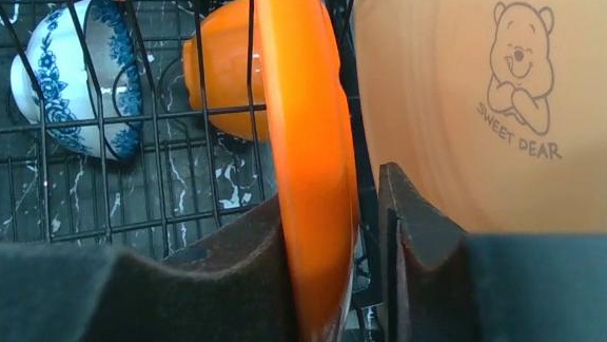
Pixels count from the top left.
To reach the top plate at pixel (587, 8), the blue-patterned bowl at pixel (54, 51) would have to move horizontally in the image, toward the right.
The red-orange plate at pixel (308, 116) sits, compared with the top plate at pixel (587, 8), to the left in the photo.
toward the blue-patterned bowl at pixel (54, 51), the camera-relative depth direction for the top plate at pixel (587, 8): farther
The orange bowl at pixel (224, 24) is placed, relative to the blue-patterned bowl at pixel (54, 51), to the right in this shot.
